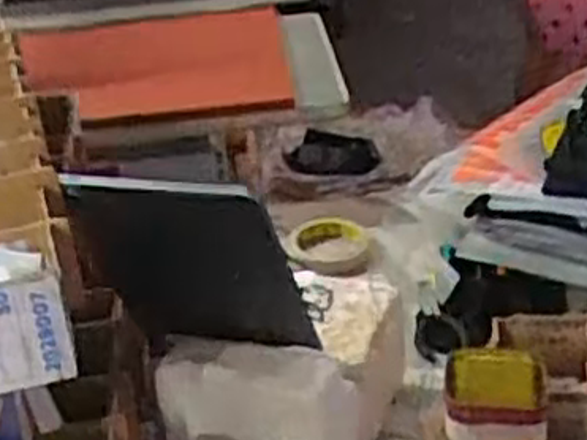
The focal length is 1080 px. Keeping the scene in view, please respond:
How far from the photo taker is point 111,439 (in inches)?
30.24

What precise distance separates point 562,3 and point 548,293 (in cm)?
157.9

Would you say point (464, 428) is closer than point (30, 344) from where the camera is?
No

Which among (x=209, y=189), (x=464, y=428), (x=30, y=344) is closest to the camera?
(x=30, y=344)

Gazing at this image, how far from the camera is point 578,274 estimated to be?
1.124 m

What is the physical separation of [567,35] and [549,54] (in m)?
0.059

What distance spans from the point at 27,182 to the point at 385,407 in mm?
390

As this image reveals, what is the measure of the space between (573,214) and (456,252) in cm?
12.7

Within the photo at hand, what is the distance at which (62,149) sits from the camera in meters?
1.053

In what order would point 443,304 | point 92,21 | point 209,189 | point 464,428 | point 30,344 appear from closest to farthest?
point 30,344, point 209,189, point 464,428, point 443,304, point 92,21

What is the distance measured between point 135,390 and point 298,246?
1.527 feet

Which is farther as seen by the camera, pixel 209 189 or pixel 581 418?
pixel 581 418

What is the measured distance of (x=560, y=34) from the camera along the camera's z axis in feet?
8.511

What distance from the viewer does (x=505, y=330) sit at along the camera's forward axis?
1.031m

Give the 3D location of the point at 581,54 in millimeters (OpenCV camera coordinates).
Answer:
(672, -387, 2556)

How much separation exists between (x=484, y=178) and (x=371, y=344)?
1.173 feet

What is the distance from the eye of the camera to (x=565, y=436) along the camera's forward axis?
0.960 meters

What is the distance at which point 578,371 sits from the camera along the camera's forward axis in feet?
3.482

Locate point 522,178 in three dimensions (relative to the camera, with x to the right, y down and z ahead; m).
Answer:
(0.255, -0.047, 1.215)

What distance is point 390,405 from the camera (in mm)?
971

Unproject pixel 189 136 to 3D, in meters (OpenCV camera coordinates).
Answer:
(-0.141, -0.112, 1.452)

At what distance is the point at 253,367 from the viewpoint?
0.824 m

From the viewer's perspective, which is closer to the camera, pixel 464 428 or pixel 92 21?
pixel 464 428
